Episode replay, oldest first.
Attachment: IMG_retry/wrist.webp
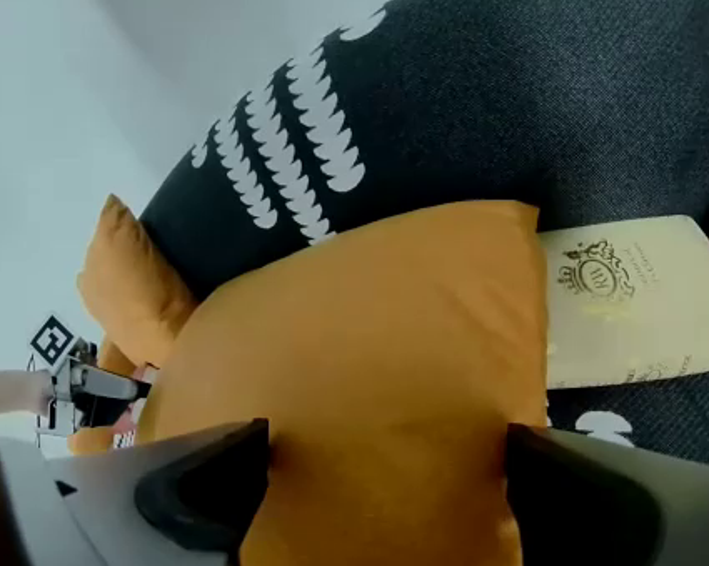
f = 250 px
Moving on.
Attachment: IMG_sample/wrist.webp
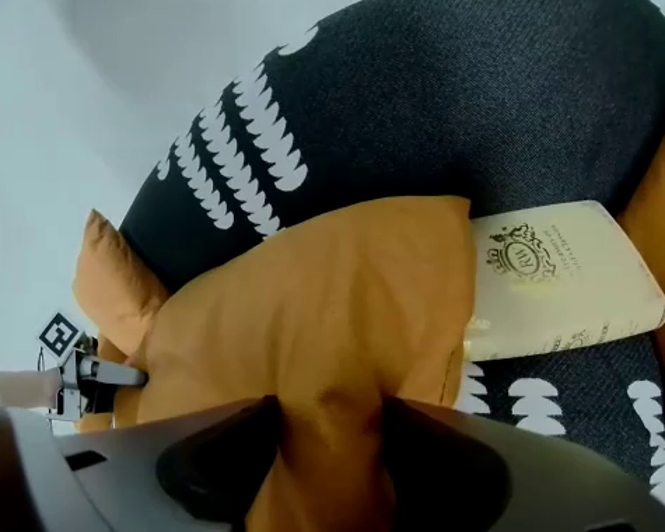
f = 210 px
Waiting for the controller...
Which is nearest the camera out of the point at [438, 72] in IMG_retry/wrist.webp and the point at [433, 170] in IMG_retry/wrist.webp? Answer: The point at [438, 72] in IMG_retry/wrist.webp
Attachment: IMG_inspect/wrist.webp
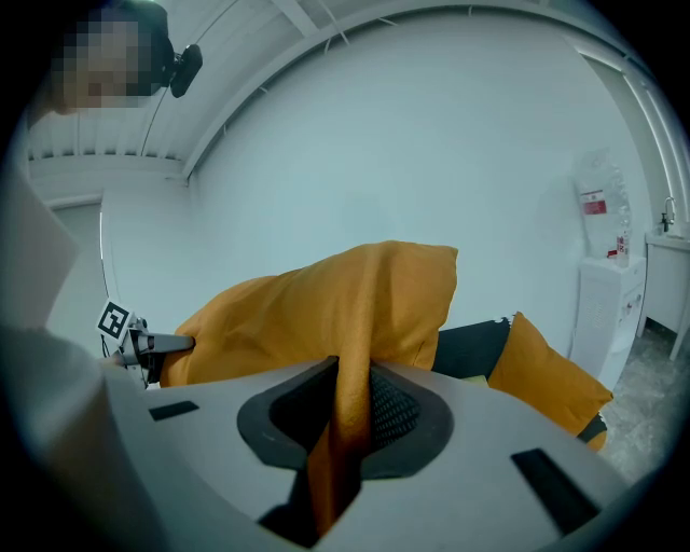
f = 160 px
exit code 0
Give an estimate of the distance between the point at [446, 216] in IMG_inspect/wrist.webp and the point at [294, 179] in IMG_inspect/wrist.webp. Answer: 35.7 inches
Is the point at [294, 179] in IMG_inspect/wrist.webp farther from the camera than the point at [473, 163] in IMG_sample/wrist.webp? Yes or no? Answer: Yes
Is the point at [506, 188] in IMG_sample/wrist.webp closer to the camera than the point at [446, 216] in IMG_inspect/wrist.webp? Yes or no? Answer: Yes
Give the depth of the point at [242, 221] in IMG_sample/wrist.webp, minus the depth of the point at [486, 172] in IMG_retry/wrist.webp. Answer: 3.6 inches
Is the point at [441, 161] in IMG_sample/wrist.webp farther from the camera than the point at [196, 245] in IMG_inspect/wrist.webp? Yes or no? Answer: No
